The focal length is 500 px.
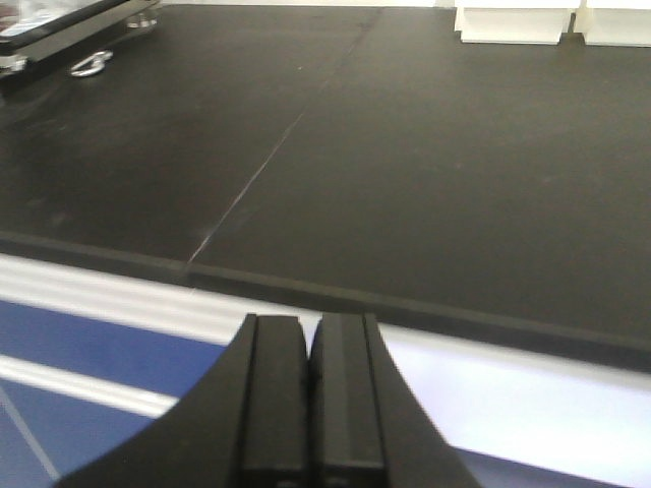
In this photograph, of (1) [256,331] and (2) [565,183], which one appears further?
(2) [565,183]

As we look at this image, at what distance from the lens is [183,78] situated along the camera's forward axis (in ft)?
2.185

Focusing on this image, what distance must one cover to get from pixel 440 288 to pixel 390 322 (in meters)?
0.039

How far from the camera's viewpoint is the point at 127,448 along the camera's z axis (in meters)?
0.068

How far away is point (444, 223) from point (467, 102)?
229 mm

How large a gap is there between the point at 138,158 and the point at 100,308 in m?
0.147

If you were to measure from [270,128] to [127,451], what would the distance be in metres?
0.479

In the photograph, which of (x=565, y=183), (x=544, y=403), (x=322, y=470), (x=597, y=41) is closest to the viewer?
(x=322, y=470)

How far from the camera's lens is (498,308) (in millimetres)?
299

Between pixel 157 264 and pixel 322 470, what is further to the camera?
pixel 157 264

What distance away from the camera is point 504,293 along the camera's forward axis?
0.310 metres

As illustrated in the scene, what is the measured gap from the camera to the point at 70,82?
668 mm

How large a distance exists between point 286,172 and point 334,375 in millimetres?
368

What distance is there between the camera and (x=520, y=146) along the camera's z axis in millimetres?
459

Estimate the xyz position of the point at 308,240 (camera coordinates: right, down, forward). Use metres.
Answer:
(-0.004, 0.014, 0.366)

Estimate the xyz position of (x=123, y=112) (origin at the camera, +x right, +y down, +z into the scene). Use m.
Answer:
(-0.221, -0.127, 0.586)

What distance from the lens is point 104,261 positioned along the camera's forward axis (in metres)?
0.368

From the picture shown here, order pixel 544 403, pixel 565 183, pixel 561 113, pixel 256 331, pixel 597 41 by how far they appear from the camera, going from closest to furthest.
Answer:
pixel 256 331 < pixel 544 403 < pixel 565 183 < pixel 561 113 < pixel 597 41

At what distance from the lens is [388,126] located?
511 millimetres

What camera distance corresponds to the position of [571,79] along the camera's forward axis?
1.906 feet

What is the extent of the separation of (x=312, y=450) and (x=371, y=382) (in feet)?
0.061

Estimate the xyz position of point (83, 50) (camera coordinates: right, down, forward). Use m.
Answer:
(-0.343, -0.257, 0.757)

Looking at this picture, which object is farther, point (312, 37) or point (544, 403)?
point (312, 37)
